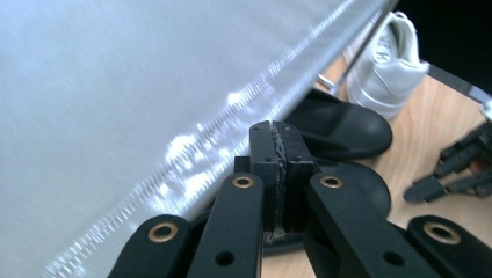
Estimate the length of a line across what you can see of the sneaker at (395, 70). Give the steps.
Real size ≈ 8.6 cm
Edges: (365, 49), (417, 86)
Size in the image = √((417 - 365)² + (86 - 49)²) = 64 px
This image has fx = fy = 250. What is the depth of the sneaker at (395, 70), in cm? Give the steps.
Distance = focal length × real size / size in the image = 250 × 8.6 / 64 = 33.6 cm
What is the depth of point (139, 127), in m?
0.138
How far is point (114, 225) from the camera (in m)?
0.115
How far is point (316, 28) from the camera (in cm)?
18.3
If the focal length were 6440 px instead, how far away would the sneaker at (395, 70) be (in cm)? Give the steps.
Distance = focal length × real size / size in the image = 6440 × 8.6 / 64 = 865.4 cm
